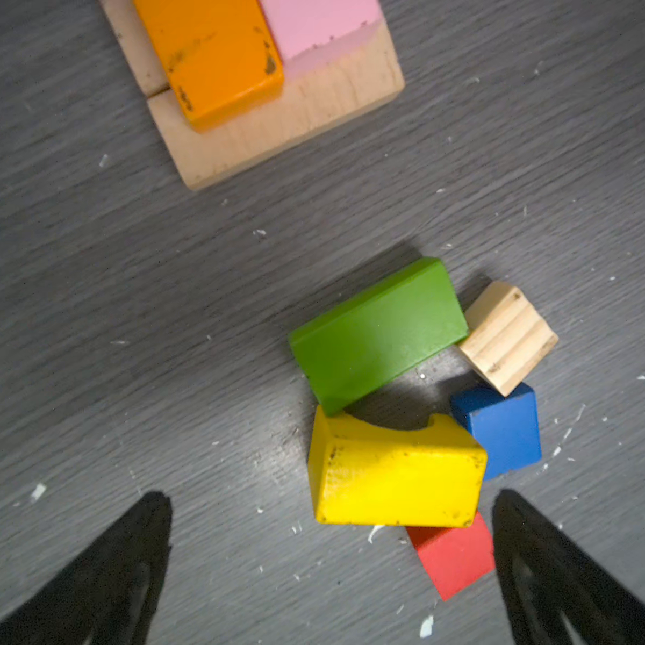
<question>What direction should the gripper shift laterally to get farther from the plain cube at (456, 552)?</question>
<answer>left</answer>
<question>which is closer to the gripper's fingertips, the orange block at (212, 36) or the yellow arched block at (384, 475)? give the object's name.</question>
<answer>the yellow arched block</answer>
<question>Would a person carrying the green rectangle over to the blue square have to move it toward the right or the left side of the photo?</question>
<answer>right</answer>
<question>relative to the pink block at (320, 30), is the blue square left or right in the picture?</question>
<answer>right</answer>
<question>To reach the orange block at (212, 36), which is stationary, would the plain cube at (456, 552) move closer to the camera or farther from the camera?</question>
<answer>closer</answer>
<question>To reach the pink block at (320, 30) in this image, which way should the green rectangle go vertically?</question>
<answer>up</answer>
